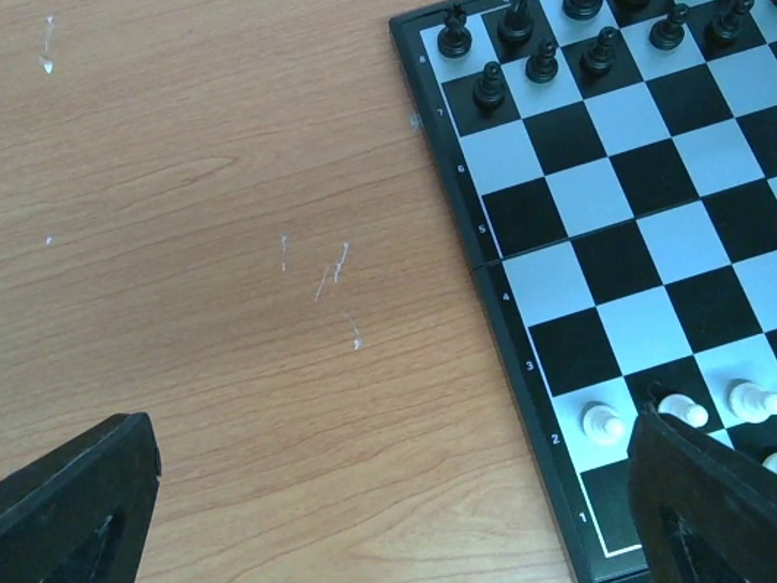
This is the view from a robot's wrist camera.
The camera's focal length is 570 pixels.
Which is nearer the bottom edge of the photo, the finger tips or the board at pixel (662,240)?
the finger tips
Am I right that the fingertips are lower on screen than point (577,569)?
no
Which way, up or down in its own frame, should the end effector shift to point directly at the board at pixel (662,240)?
down
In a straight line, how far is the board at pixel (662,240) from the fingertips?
about 20.6 cm
